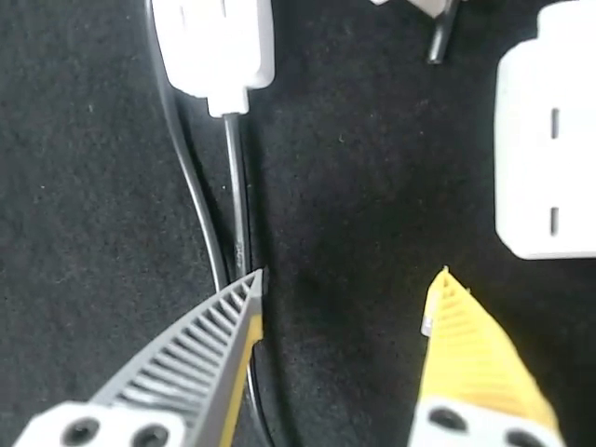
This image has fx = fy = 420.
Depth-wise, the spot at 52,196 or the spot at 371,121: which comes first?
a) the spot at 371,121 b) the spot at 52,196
a
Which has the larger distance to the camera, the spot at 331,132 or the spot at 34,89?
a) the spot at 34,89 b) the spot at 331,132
a
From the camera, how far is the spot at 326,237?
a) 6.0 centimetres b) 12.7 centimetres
b
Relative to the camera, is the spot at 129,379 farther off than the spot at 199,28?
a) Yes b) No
b
